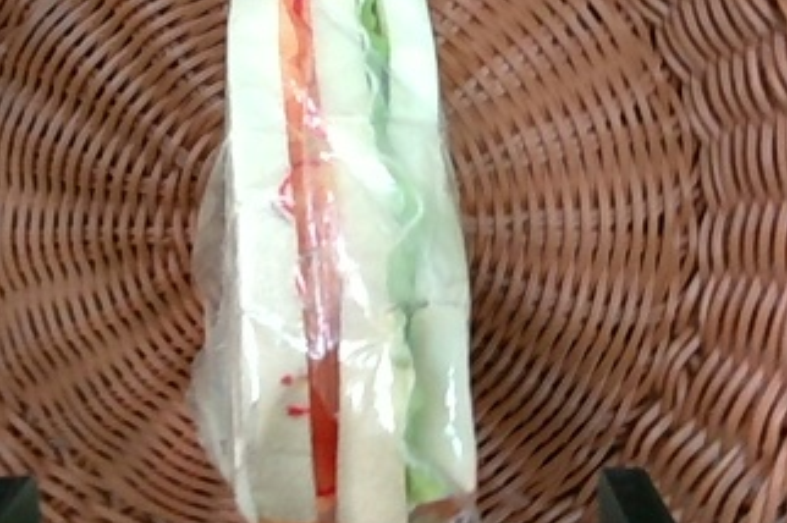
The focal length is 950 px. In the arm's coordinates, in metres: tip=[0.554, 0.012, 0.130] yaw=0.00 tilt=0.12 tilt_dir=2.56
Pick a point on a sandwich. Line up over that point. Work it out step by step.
Sandwich: at (333, 248)
Where the gripper would land: (322, 419)
Offset right in the image ≈ 0.001 m
Offset up in the image ≈ 0.029 m
Image right, in the arm's axes = (cos(yaw), sin(yaw)) = (cos(0.00), sin(0.00)) = (1.000, 0.000)
Image up, in the arm's axes = (-sin(yaw), cos(yaw)) = (0.000, 1.000)
Move = offset right × image right + offset up × image up = 0.001 × (1.000, 0.000) + 0.029 × (0.000, 1.000) = (0.001, 0.029) m
New position = tip + move = (0.554, 0.012) + (0.001, 0.029) = (0.555, 0.041) m
Distance to move = √(0.001² + 0.029²) = 0.029 m
Lined up before moving (within 0.02 m)? 0.029 ≥ 0.02, so no
